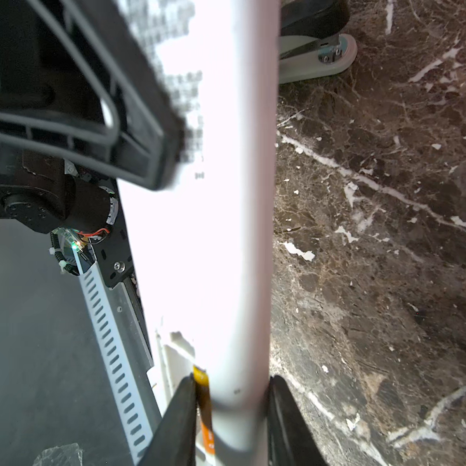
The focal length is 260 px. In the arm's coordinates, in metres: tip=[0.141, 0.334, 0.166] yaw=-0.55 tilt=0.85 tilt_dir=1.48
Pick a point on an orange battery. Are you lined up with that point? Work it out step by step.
Orange battery: pixel (202, 399)
Spot straight below the gripper: (226, 391)
Error right in the image ≈ -0.002 m
Error up in the image ≈ 0.000 m
Image right, in the arm's axes = (cos(yaw), sin(yaw)) = (cos(-0.55), sin(-0.55)) = (0.853, -0.523)
Image up, in the arm's axes = (-sin(yaw), cos(yaw)) = (0.523, 0.853)
Move = error right × image right + error up × image up = -0.002 × (0.853, -0.523) + 0.000 × (0.523, 0.853) = (-0.002, 0.001) m
Target = tip + move = (0.141, 0.334) + (-0.002, 0.001) = (0.139, 0.335) m
Length of the move = √((-0.002)² + 0.001²) = 0.002 m
Lined up (within 0.02 m)? 0.002 < 0.02, so yes
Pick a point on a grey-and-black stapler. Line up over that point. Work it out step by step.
Grey-and-black stapler: pixel (315, 53)
Spot straight below the gripper: (226, 391)
Error right in the image ≈ 0.033 m
Error up in the image ≈ 0.267 m
Image right, in the arm's axes = (cos(yaw), sin(yaw)) = (cos(-0.55), sin(-0.55)) = (0.853, -0.523)
Image up, in the arm's axes = (-sin(yaw), cos(yaw)) = (0.523, 0.853)
Move = error right × image right + error up × image up = 0.033 × (0.853, -0.523) + 0.267 × (0.523, 0.853) = (0.168, 0.210) m
Target = tip + move = (0.141, 0.334) + (0.168, 0.210) = (0.309, 0.544) m
Length of the move = √(0.168² + 0.210²) = 0.269 m
Lined up before the move (within 0.02 m)? 0.269 ≥ 0.02, so no
